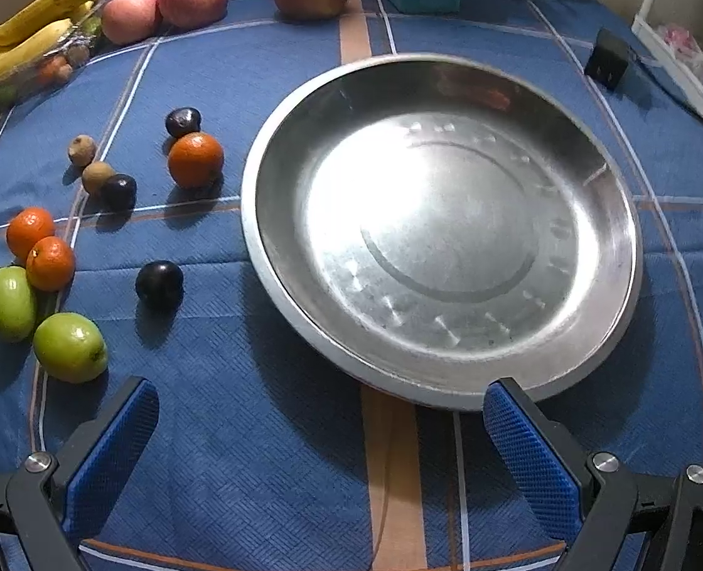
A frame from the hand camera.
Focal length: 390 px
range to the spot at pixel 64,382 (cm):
18.0
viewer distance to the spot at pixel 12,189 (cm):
24.2
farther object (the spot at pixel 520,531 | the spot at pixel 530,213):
spot at pixel 530,213
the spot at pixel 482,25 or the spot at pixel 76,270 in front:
spot at pixel 76,270
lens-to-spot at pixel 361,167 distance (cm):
23.8
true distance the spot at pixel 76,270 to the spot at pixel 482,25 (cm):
43.0
